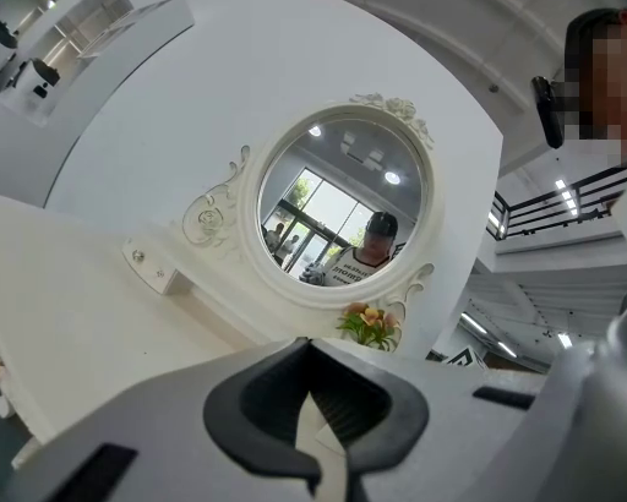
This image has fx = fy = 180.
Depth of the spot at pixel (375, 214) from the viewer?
20.0 inches.
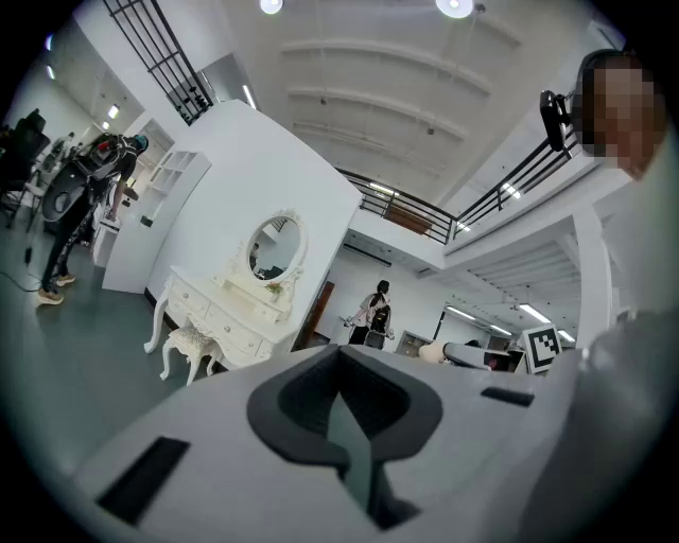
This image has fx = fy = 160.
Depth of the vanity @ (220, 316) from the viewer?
30.5 inches.
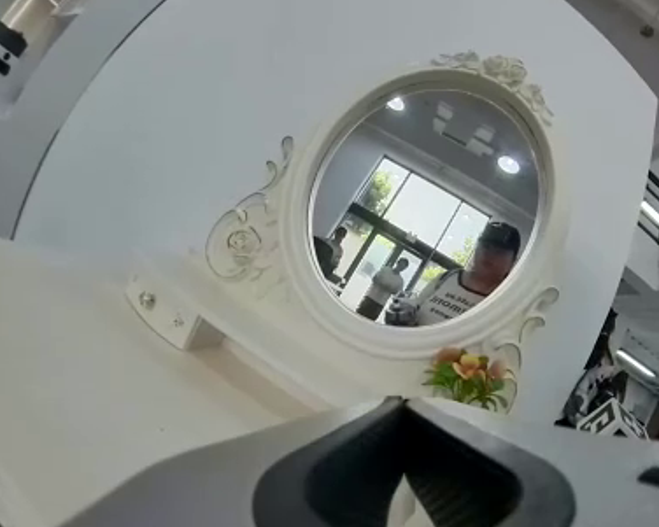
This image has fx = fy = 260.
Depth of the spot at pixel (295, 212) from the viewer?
20.0 inches.
